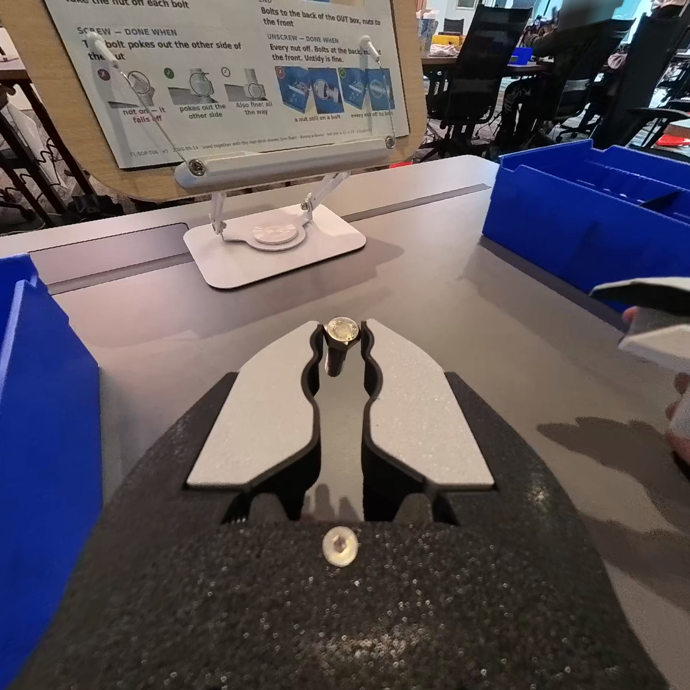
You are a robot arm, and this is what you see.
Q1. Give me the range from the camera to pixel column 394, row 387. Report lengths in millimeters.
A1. About 88 millimeters.

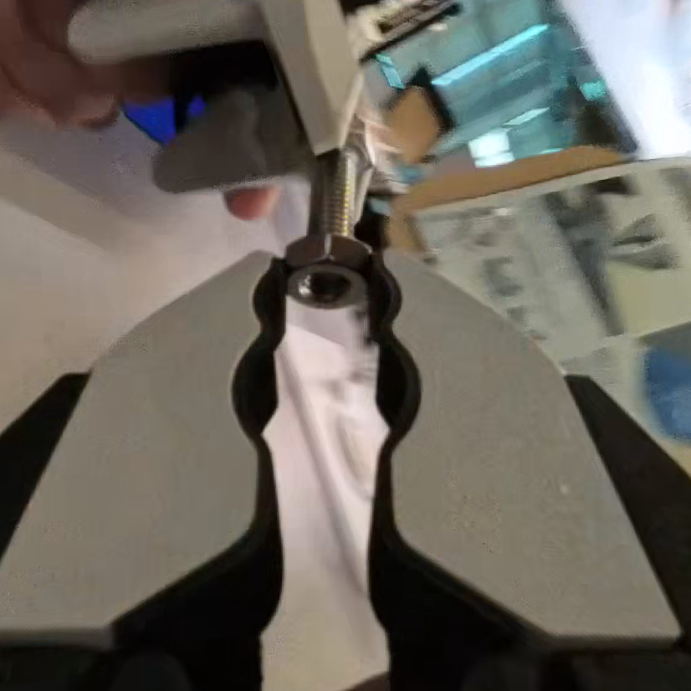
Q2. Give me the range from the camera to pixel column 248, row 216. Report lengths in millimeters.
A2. About 189 millimeters.

